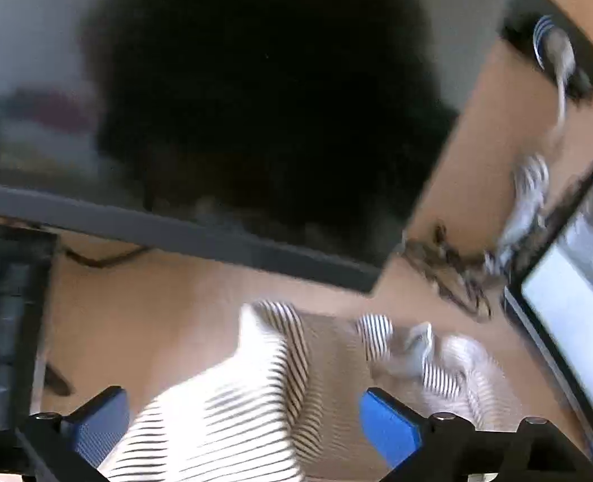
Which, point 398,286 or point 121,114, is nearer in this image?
point 121,114

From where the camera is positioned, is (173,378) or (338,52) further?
(173,378)

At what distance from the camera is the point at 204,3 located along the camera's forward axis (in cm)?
15.7

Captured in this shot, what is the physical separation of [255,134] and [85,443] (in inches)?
5.80

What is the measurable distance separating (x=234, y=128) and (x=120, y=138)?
52 millimetres

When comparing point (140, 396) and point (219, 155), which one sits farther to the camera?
point (140, 396)

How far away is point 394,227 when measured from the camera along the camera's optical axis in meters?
0.236

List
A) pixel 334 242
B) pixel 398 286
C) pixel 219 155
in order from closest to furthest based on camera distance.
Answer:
pixel 219 155
pixel 334 242
pixel 398 286

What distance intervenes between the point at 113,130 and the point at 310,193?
0.100 m

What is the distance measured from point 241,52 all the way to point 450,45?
10.5 cm

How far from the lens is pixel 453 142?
1.583ft

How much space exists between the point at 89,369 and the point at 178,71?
0.181 m

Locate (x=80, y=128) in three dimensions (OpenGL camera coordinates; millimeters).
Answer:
(-95, 54, -168)

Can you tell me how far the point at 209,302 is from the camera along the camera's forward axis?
0.323 metres

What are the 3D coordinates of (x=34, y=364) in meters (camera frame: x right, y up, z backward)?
(-0.134, -0.061, -0.180)

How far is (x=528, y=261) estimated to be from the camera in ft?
1.777

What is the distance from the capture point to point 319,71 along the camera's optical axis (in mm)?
184

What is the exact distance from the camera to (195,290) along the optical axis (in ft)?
1.076

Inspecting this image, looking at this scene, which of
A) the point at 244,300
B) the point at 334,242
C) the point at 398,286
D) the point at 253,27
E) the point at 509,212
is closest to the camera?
the point at 253,27

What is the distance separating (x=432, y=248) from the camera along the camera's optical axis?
1.843 ft

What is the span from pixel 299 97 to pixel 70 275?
0.693 ft

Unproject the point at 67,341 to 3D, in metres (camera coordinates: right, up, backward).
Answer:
(-0.145, -0.062, -0.236)

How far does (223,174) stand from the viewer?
0.649 feet
